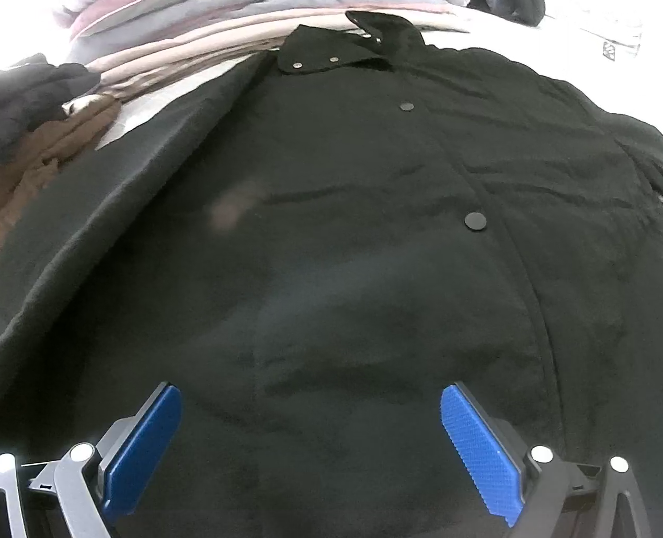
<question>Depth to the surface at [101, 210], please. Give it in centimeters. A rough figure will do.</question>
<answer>17 cm.</answer>
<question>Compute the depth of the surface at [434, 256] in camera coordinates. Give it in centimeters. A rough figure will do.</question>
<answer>20 cm.</answer>
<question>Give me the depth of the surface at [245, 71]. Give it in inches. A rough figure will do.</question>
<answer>13 in.</answer>
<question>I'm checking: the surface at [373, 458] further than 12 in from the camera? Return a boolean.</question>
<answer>False</answer>
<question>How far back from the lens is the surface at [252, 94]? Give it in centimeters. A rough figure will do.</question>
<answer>36 cm.</answer>
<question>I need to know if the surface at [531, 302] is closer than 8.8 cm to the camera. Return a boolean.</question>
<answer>False</answer>
